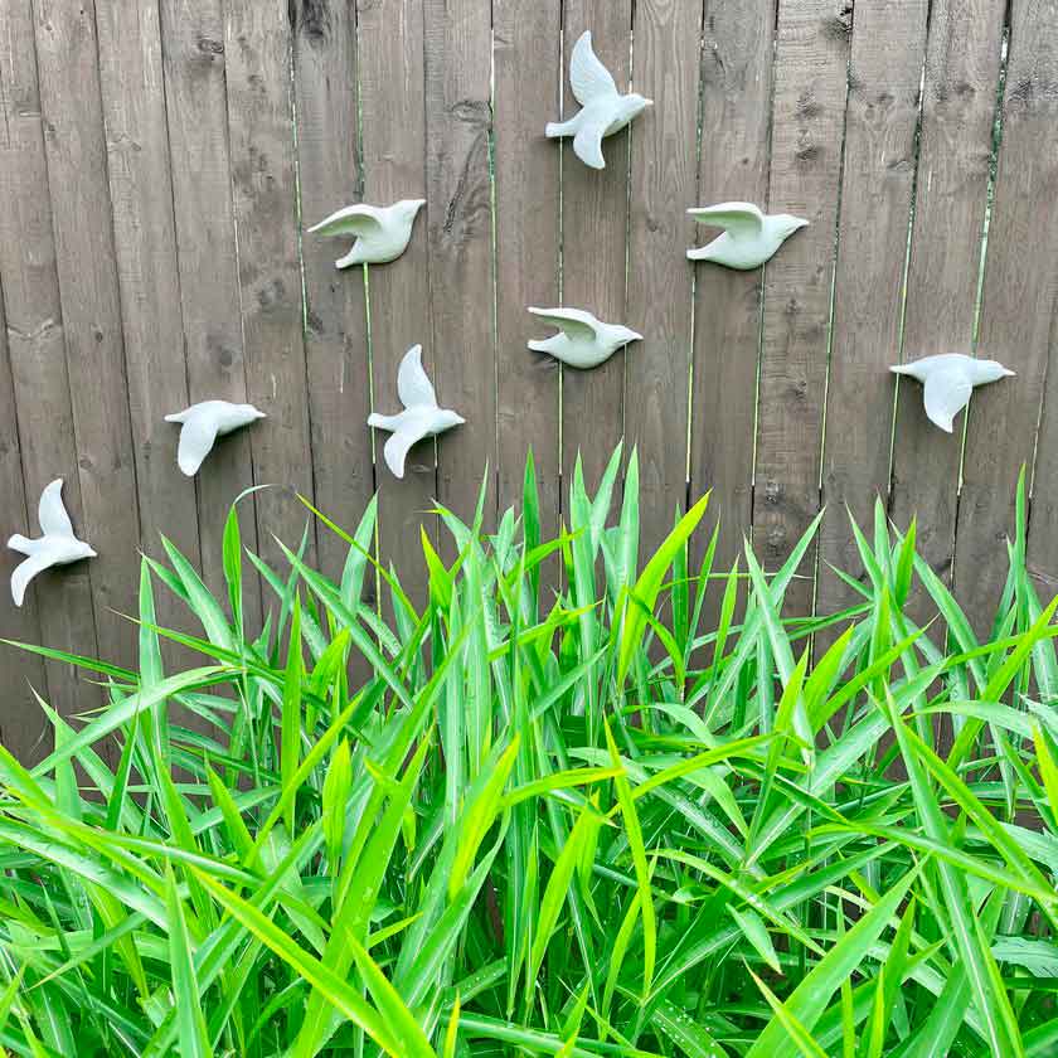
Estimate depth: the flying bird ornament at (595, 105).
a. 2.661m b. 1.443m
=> a. 2.661m
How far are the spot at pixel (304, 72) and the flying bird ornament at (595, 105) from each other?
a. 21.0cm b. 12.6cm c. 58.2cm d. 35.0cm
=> c. 58.2cm
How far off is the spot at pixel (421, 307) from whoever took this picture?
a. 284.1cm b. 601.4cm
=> a. 284.1cm
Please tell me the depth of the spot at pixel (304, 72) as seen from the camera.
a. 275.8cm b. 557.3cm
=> a. 275.8cm
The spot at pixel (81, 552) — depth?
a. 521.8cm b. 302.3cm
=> b. 302.3cm
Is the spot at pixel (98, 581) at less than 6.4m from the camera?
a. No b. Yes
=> b. Yes
